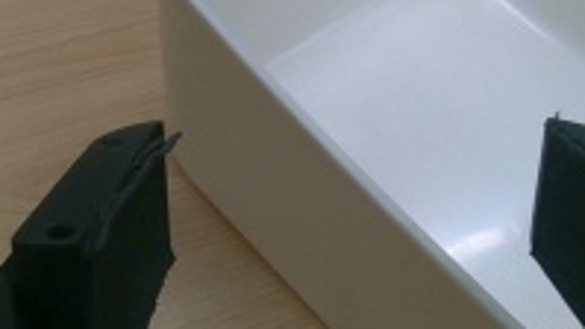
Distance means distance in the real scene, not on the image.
- What's the as-the-crow-flies distance from pixel (x=295, y=204) to pixel (x=512, y=280)?
- 3.9 in.
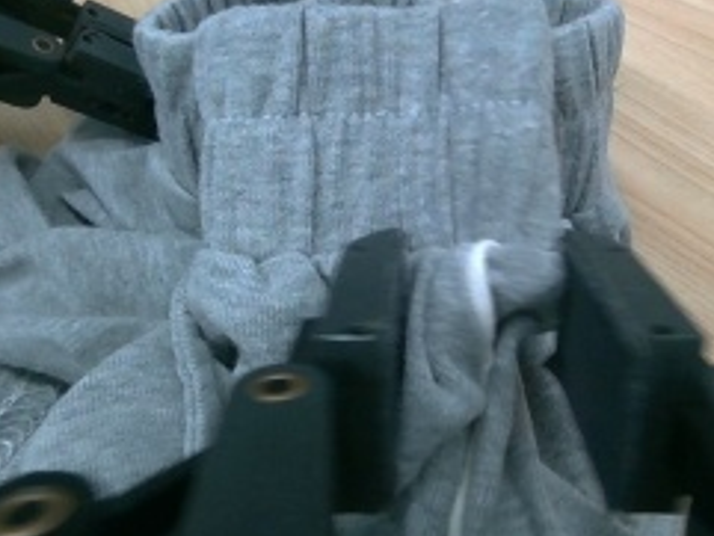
- What's the as-the-crow-flies distance from pixel (x=60, y=87) to pixel (x=220, y=93)?
- 2.8 in.
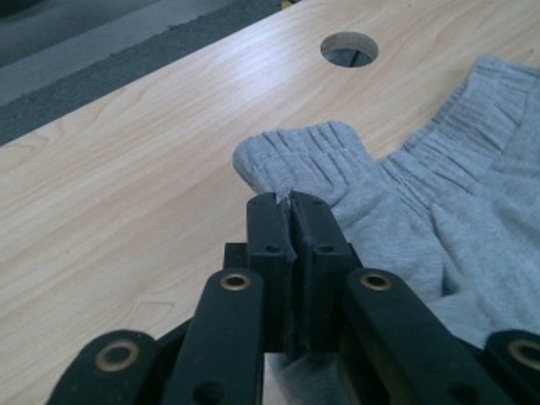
- What's the as-the-crow-flies distance from pixel (x=328, y=154) to pixel (x=539, y=205)?
- 5.0 in.
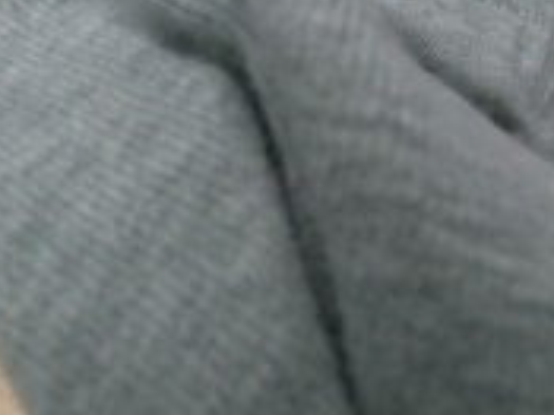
- What's the as-the-crow-flies distance from pixel (x=153, y=163) to pixel (x=45, y=340)?
- 0.8 in.
